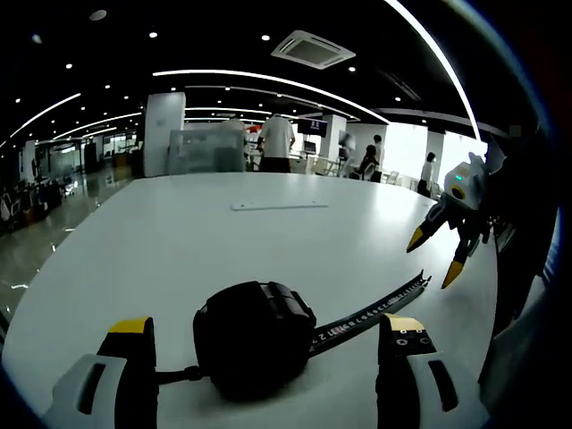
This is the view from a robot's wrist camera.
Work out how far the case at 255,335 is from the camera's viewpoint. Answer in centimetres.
9.4 centimetres
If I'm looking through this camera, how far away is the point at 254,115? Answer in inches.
213.2 inches
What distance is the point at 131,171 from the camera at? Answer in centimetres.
386.8 centimetres
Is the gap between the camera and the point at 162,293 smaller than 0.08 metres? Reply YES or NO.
NO
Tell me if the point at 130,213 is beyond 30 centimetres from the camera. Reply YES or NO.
YES
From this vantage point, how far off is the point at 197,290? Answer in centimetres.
20.5 centimetres
